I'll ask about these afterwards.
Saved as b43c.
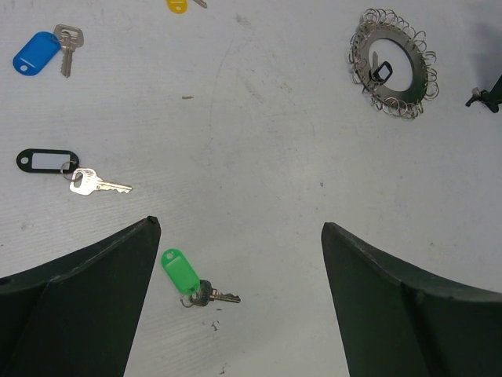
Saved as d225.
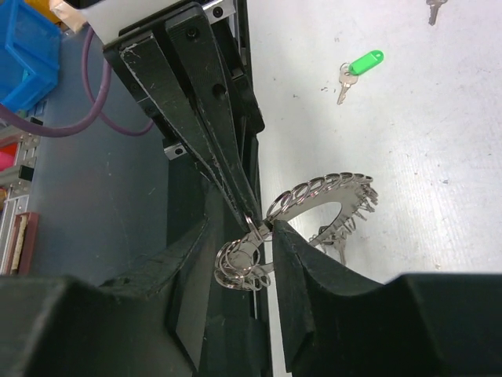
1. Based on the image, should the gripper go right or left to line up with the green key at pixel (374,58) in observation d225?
right
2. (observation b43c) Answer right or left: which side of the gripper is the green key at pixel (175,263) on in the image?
left
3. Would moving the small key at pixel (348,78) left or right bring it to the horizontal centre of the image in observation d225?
left
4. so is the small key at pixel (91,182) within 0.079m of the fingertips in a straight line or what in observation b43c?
no
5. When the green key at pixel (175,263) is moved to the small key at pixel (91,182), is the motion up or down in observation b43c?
up
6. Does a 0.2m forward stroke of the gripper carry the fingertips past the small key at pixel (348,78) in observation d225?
no
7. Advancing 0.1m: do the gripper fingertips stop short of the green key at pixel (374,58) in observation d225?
yes
